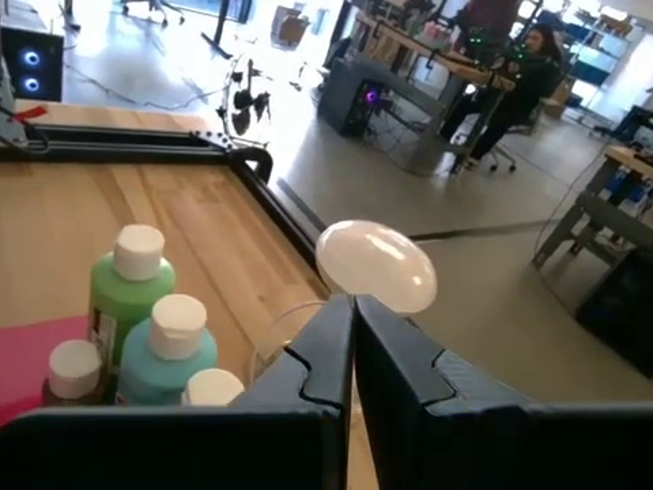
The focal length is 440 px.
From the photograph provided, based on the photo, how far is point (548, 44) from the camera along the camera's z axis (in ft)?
11.288

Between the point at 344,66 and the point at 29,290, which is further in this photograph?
the point at 344,66

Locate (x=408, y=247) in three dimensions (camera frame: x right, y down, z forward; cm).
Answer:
(6.3, 0.1, 34.0)

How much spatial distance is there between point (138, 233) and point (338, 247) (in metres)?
0.135

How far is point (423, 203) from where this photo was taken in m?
3.125

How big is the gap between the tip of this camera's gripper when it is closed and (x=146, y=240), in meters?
0.185

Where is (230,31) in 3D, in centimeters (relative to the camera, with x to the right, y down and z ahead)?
(-99.4, -221.2, 454.9)

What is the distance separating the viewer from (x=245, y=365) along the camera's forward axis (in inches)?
16.35

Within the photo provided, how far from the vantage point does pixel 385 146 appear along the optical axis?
3.637m

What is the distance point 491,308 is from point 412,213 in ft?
2.856

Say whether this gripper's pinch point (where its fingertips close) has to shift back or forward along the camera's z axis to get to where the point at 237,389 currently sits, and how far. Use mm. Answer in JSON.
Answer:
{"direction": "forward", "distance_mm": 87}

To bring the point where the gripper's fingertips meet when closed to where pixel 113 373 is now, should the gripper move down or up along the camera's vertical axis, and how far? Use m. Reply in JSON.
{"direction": "down", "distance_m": 0.062}

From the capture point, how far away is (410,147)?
3.543 metres

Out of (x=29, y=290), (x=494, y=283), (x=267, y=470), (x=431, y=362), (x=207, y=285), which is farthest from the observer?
(x=494, y=283)

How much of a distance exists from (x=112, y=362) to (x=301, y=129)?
3.340 metres

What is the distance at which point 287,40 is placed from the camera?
15.534ft

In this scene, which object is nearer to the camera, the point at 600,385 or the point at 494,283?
the point at 600,385

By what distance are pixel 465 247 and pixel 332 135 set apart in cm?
147.0

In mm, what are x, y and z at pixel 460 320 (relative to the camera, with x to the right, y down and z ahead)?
(644, 362, 2140)

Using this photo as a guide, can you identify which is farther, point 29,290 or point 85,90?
point 85,90

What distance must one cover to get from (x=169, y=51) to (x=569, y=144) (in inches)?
173.01

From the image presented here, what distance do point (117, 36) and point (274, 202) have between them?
380.8 centimetres

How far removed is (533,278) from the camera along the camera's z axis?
2758 mm

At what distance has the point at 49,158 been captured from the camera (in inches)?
22.03

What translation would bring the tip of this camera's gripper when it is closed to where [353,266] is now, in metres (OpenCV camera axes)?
(0.010, -0.003, 0.200)

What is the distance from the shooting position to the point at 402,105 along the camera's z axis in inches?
143.80

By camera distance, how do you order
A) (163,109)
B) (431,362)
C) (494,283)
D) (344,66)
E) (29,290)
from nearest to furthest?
(431,362)
(29,290)
(494,283)
(163,109)
(344,66)
